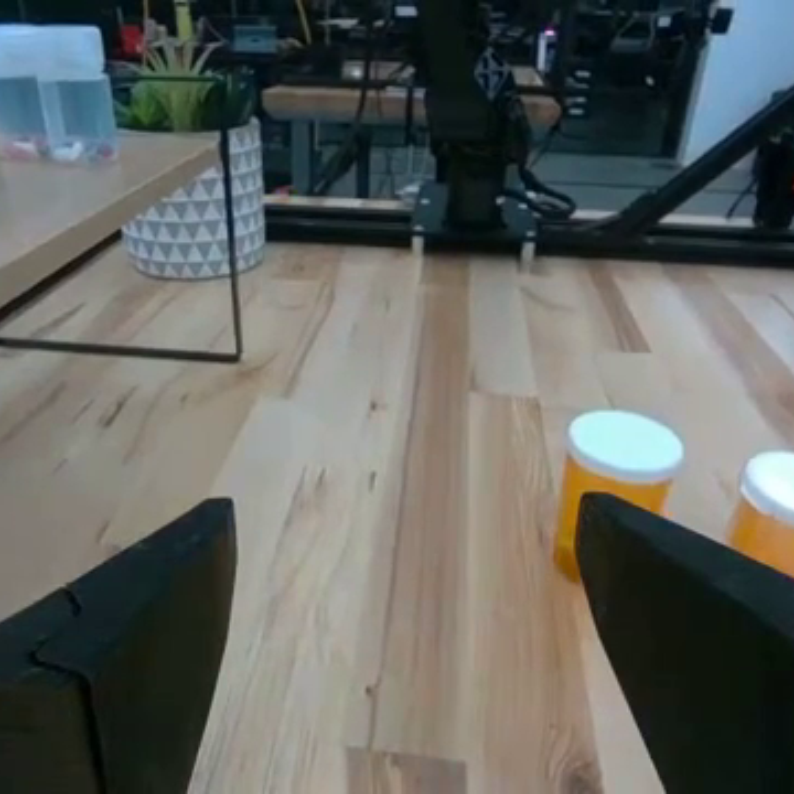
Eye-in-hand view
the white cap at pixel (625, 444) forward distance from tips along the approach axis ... 166 mm
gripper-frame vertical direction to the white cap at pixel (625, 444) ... down
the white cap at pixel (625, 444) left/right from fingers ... right: 103 mm
